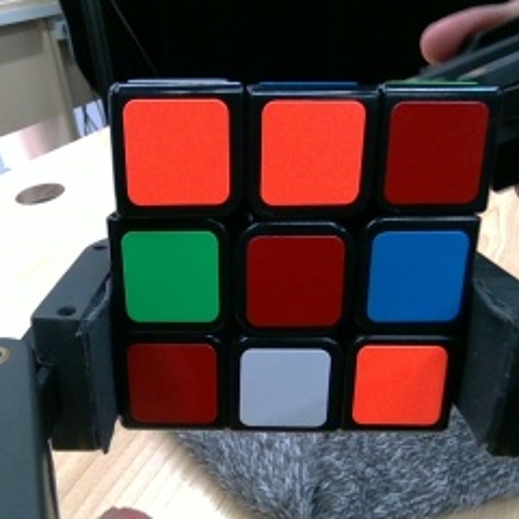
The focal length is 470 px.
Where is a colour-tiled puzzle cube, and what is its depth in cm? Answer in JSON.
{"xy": [301, 189], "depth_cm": 7.8}
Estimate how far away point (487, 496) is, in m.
0.188
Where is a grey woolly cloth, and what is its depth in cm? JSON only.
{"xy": [308, 474], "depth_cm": 18.0}
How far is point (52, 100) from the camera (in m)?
1.803
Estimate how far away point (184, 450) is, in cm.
22.0
